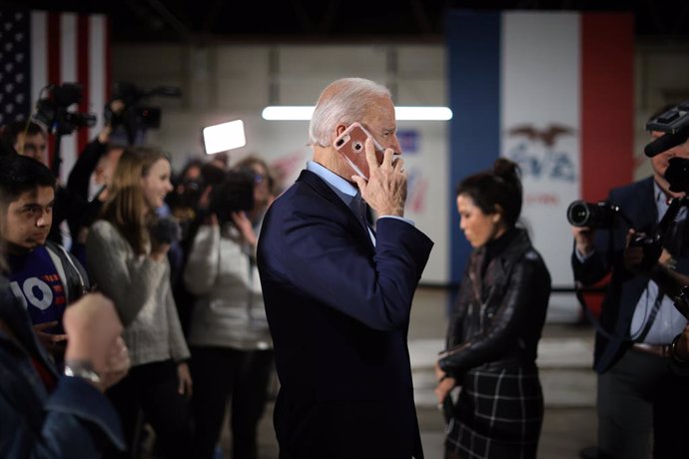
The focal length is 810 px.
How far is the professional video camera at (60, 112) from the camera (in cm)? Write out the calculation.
Edges: (33, 117), (96, 117)
Actual span ≈ 26.5 cm
Apparent span = 96 - 33 = 63 px
Distance = focal length × actual span / apparent span = 810 × 26.5 / 63 = 340.7 cm
